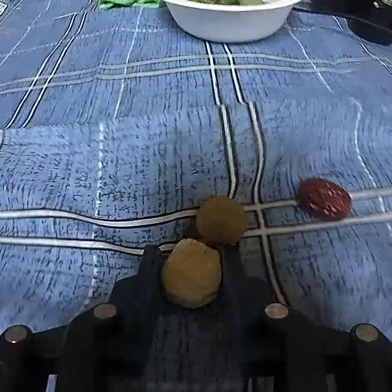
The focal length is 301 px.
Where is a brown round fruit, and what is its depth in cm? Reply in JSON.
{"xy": [222, 221], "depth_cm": 11.9}
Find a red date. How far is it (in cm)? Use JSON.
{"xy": [324, 198], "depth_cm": 13.1}
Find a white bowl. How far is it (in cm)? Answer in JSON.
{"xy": [228, 18], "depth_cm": 20.8}
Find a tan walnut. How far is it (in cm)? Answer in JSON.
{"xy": [192, 276], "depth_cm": 10.0}
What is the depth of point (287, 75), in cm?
20.9
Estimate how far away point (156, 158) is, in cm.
15.9
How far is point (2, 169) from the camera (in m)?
0.159
